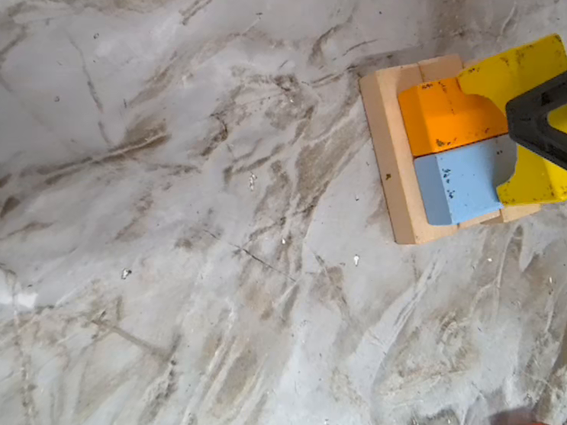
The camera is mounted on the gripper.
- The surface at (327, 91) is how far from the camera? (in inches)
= 10
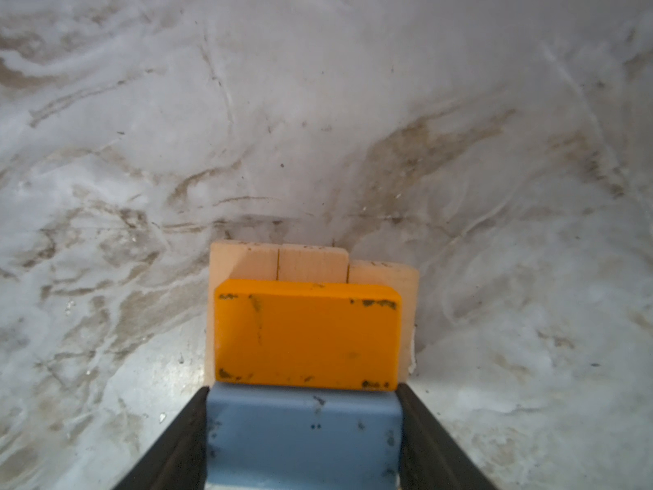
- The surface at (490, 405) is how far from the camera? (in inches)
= 5
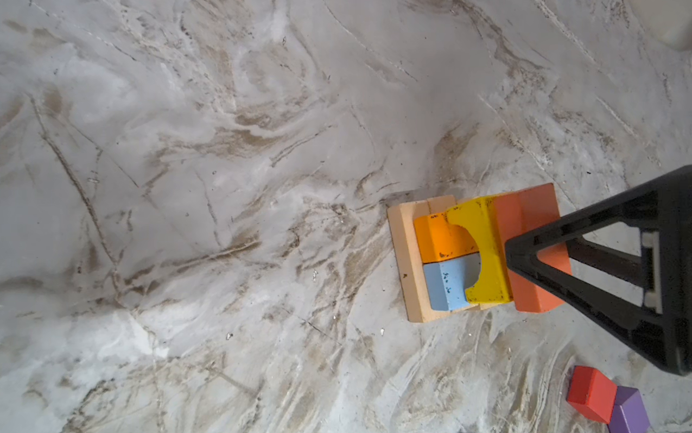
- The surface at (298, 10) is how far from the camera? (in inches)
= 10
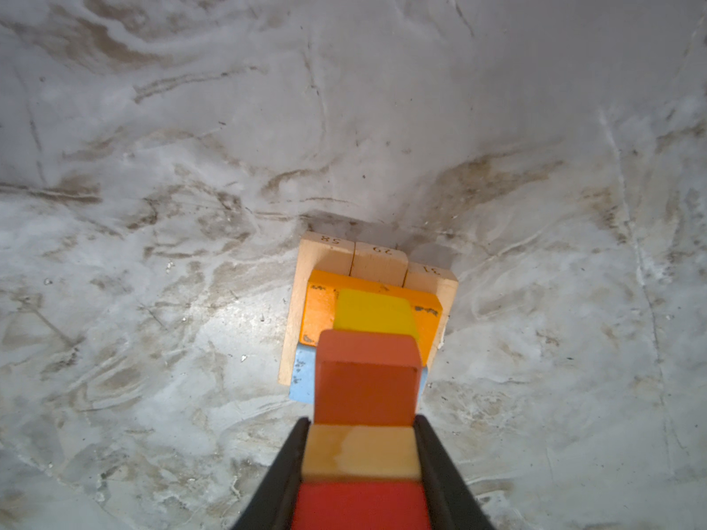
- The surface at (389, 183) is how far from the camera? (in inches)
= 5
